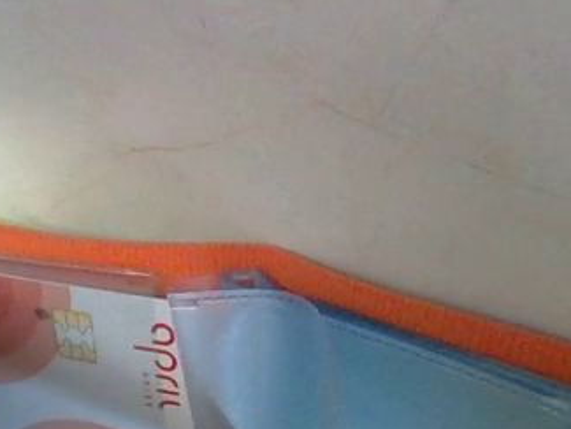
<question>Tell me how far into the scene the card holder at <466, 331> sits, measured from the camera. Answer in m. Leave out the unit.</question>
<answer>0.099</answer>
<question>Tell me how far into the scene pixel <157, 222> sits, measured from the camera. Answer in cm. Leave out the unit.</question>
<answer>14.2</answer>
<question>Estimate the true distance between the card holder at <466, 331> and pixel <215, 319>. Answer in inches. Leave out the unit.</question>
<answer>1.7</answer>
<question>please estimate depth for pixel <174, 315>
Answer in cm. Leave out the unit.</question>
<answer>11.9</answer>
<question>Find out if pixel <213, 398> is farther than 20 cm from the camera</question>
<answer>No.</answer>
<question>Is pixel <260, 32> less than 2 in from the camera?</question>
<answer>No.</answer>
